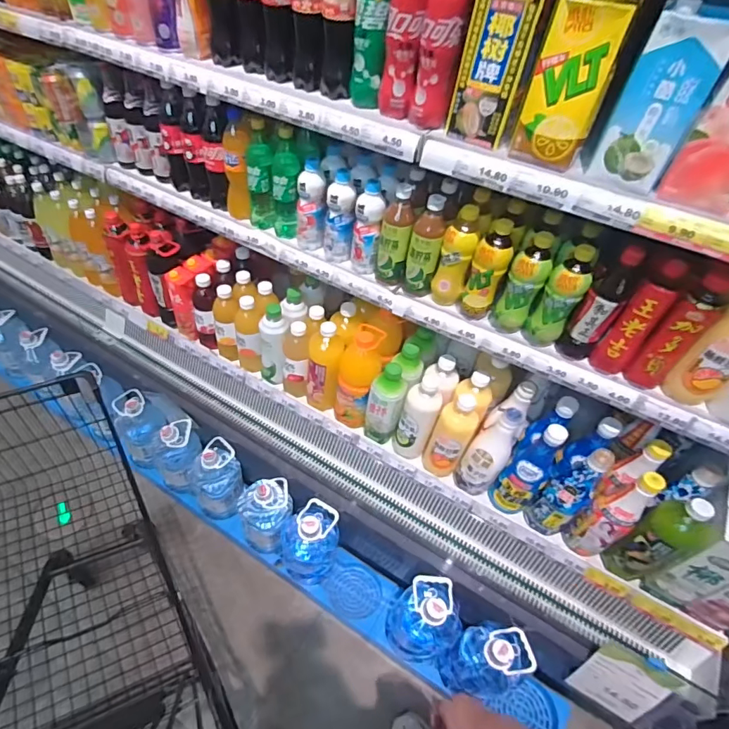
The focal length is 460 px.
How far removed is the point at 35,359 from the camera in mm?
1484

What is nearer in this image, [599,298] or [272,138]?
[599,298]

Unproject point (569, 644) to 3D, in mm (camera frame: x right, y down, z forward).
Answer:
(444, 620, 1018)

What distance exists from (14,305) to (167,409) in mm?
685

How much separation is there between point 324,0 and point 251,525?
1.196 m

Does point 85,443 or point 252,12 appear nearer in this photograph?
point 252,12

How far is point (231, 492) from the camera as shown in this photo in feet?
4.397

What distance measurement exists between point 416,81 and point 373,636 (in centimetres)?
127.9

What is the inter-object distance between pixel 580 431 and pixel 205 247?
1.156 meters

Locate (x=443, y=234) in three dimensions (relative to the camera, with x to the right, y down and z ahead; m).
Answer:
(0.146, -0.248, 0.950)

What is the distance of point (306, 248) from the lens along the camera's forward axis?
1114 millimetres

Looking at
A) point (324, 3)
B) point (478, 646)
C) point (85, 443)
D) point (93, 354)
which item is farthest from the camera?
point (93, 354)

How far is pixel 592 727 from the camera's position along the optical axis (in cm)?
116.8

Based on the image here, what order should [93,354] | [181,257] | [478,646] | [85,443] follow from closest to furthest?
[85,443] < [478,646] < [181,257] < [93,354]

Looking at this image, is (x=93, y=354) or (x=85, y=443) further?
(x=93, y=354)

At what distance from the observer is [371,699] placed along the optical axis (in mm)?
1120

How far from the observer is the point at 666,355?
0.867m

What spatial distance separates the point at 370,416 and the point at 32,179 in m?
1.367

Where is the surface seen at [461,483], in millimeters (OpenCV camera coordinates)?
(237, 305, 1170)

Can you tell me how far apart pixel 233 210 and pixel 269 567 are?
1.014m

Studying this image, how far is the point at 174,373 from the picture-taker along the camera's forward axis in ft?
4.756

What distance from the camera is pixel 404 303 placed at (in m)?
1.050

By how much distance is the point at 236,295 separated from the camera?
1.291 metres
